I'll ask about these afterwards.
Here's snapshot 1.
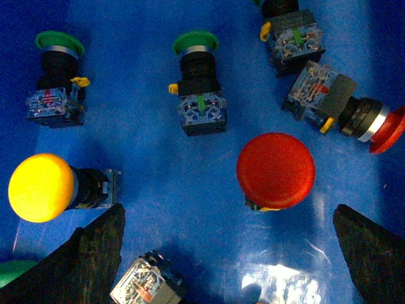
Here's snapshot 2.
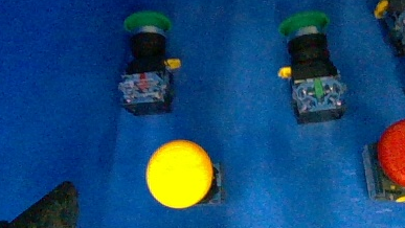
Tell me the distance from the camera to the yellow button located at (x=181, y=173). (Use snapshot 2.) 22.8 cm
